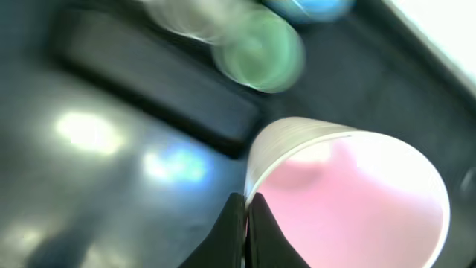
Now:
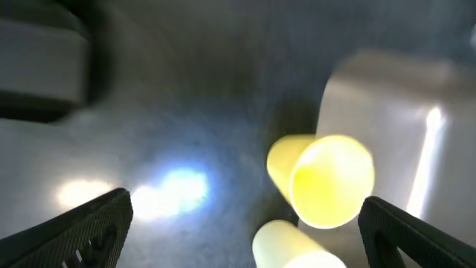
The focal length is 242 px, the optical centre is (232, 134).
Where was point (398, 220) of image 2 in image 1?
on the gripper
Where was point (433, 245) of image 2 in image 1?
on the gripper
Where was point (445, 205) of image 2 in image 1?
out of view
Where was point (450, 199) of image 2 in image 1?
out of view
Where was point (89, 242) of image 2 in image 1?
on the gripper
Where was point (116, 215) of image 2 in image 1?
on the gripper
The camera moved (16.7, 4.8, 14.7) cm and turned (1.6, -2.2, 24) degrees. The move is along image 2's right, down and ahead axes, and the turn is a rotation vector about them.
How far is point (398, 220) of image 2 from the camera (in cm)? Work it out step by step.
In image 1: it moves with the camera, so can't triangulate
Estimated depth: about 7.6 cm
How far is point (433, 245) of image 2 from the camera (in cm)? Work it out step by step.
In image 1: it moves with the camera, so can't triangulate
Estimated depth: about 6.3 cm
